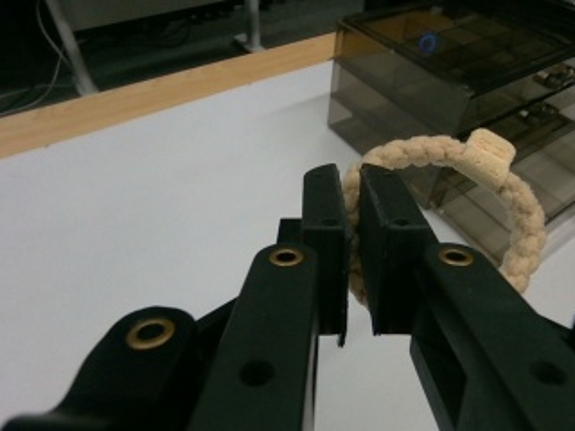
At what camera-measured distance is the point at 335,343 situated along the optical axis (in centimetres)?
23.5

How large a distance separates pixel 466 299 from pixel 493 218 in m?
0.271

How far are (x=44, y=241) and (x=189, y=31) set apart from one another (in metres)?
2.048

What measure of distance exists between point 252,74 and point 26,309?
1.147 ft

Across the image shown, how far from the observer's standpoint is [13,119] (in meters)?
0.423

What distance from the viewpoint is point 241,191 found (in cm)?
32.4

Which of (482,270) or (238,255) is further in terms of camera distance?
(238,255)

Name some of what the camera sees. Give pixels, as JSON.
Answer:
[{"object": "braided bracelet", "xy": [469, 194]}]

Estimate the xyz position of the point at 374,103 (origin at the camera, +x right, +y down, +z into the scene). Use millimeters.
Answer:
(70, -89, 305)

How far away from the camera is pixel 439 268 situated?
0.234ft

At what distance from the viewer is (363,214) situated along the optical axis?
0.330 ft

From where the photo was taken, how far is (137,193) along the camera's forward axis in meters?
0.324

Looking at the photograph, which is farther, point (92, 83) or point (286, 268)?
point (92, 83)

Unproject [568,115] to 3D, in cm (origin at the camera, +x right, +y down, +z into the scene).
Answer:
(26.7, -9.5, 34.6)

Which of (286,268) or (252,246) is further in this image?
(252,246)

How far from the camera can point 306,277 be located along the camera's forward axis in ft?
0.230

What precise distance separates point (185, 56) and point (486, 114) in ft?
6.114

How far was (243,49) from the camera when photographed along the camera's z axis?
1901mm
